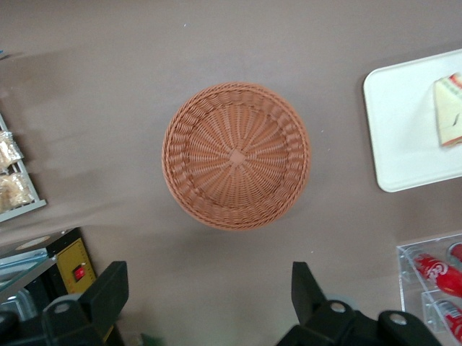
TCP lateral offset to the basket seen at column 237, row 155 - right 2.3 cm
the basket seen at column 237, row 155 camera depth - 59.4 cm
